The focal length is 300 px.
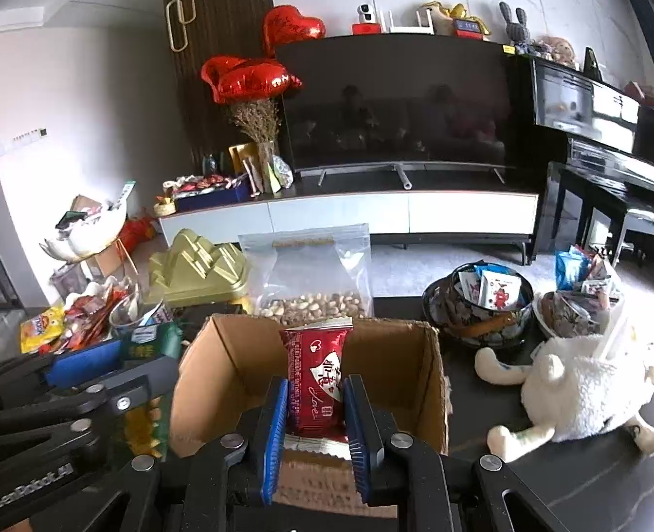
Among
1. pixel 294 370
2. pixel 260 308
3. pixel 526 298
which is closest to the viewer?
pixel 294 370

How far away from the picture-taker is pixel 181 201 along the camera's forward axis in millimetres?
1405

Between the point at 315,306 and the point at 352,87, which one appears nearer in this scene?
the point at 315,306

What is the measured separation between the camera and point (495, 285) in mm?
402

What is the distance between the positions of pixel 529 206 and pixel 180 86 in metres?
1.983

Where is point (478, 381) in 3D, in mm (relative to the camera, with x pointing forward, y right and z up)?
(362, 217, -156)

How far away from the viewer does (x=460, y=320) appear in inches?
16.75

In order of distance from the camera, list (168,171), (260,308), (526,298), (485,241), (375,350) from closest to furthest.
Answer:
(375,350) < (526,298) < (260,308) < (485,241) < (168,171)

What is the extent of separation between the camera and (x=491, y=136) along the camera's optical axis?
1335mm

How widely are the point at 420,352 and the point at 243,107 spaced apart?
144.5 centimetres

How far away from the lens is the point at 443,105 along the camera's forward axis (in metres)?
1.299

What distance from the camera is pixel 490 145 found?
1361 mm

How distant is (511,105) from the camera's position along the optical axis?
47.92 inches

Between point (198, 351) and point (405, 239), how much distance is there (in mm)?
1238

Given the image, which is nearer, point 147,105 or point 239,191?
point 239,191

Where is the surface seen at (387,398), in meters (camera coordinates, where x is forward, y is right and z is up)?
(0.324, 0.072, -0.154)

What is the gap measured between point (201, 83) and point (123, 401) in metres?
1.827

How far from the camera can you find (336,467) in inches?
6.32

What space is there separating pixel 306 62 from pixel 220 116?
1.873 feet

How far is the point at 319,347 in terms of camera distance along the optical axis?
12.0cm

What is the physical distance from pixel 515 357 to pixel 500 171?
139.7 cm

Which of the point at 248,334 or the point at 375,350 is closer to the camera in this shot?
the point at 375,350

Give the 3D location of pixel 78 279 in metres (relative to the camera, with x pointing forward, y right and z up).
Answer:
(1.576, -1.744, -0.030)
